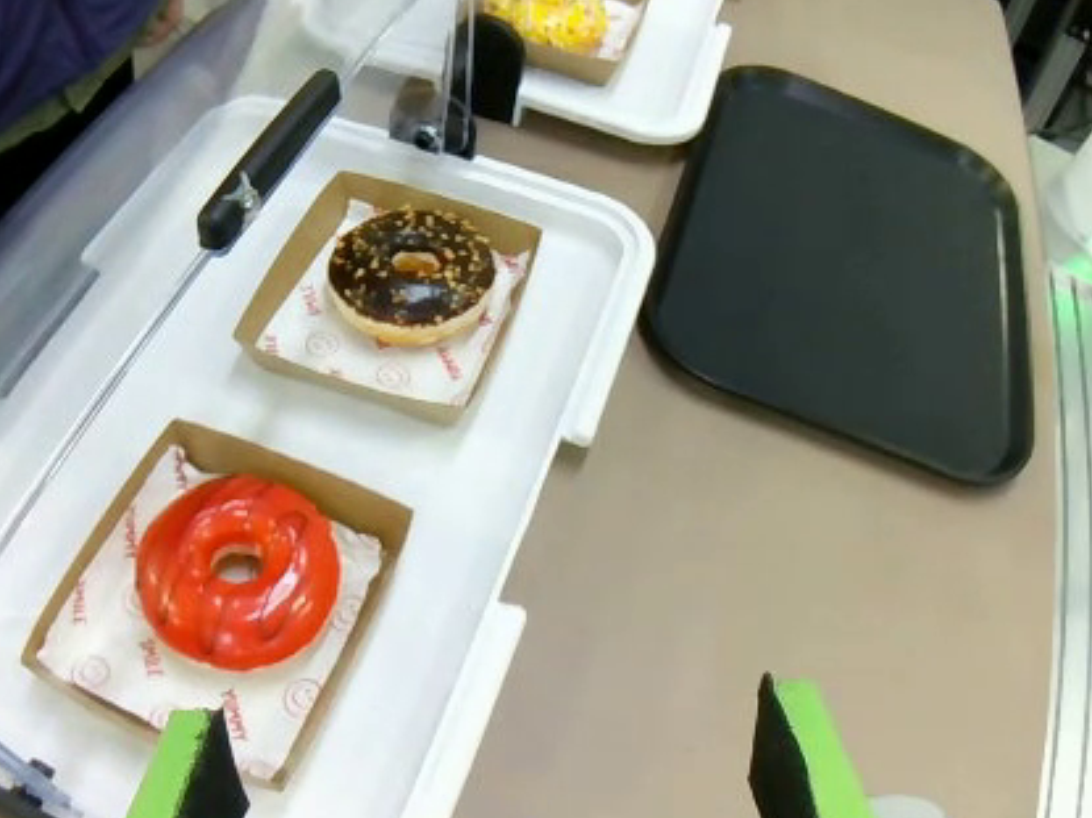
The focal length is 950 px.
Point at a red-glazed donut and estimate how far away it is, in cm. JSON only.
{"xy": [224, 624], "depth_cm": 39.5}
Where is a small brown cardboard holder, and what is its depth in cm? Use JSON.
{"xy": [214, 453], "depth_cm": 45.5}
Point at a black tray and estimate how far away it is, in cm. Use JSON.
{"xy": [838, 272], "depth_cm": 58.9}
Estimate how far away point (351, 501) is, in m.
0.444
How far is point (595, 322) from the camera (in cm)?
54.2
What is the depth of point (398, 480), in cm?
47.9
